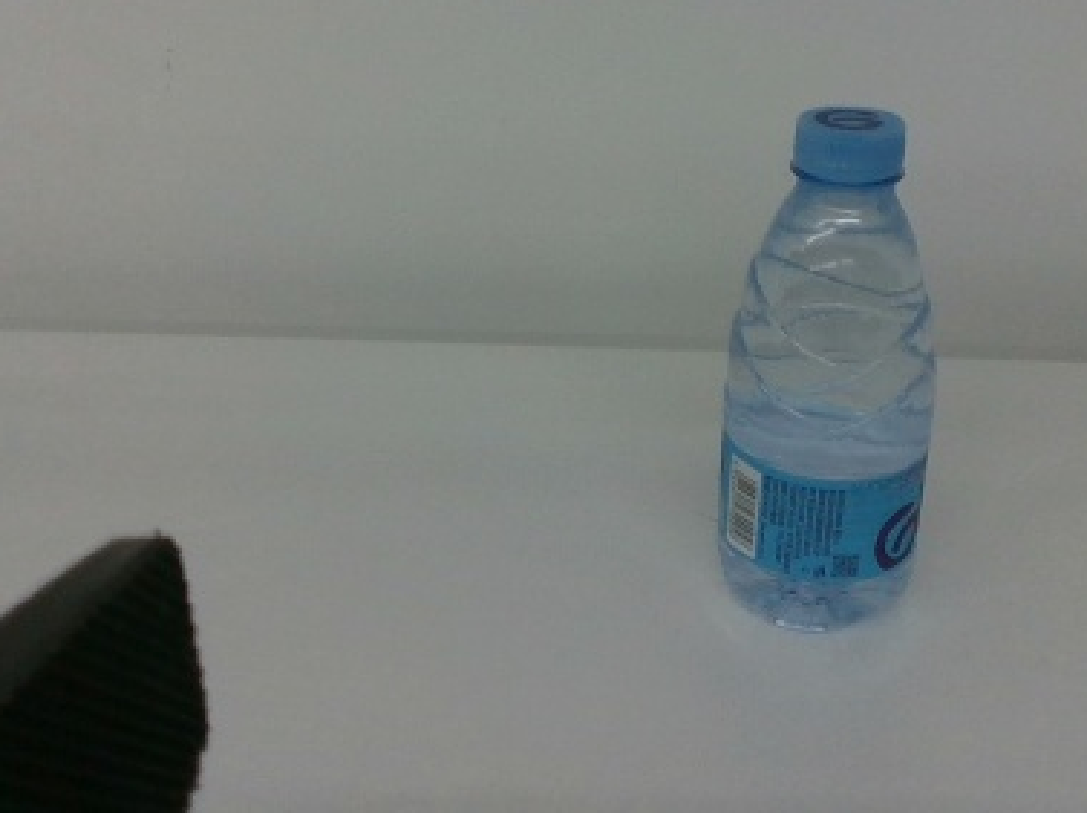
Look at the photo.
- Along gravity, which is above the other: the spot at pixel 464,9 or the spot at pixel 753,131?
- the spot at pixel 464,9
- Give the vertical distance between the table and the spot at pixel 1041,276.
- 0.8 in
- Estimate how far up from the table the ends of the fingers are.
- 8.1 in
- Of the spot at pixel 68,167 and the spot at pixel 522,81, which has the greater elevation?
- the spot at pixel 522,81
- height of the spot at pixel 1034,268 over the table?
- 0.9 in
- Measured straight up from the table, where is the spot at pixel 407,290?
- 0.0 in
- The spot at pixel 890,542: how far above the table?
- 2.0 in
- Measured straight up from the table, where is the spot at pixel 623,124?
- 3.6 in
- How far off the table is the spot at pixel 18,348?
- 0.0 in
